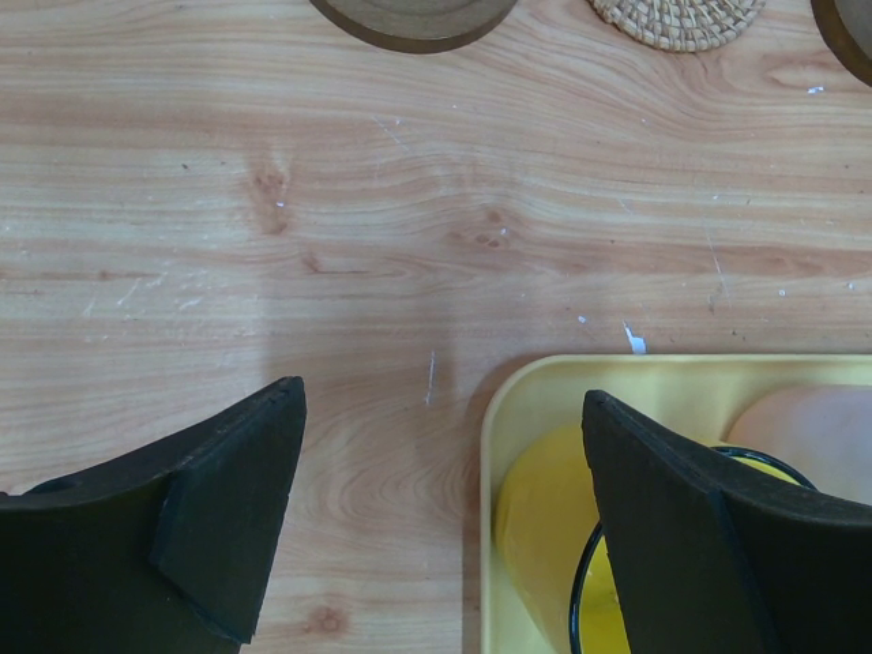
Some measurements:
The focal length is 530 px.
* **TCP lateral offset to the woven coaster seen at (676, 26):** 103 mm right
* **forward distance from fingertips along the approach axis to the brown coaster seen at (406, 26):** 149 mm
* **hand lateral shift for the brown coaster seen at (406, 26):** 18 mm left
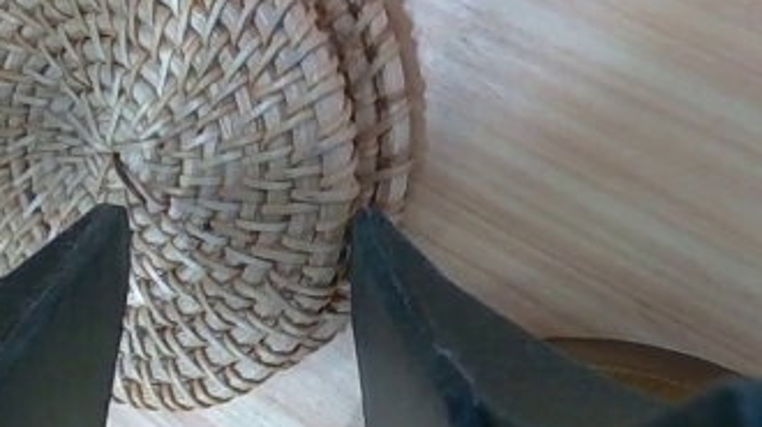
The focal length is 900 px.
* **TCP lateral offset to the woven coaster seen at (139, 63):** 18 mm left
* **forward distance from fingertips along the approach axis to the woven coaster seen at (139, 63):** 32 mm
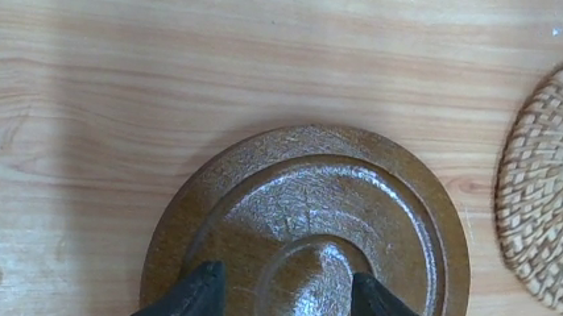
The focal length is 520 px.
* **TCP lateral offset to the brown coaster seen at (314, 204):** 9 mm right
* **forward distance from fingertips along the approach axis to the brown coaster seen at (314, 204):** 22 mm
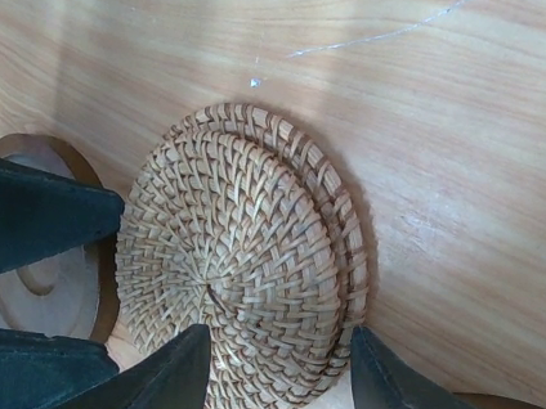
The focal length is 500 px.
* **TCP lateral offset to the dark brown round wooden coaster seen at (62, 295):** 102 mm left
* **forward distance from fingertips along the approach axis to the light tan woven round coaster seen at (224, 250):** 28 mm
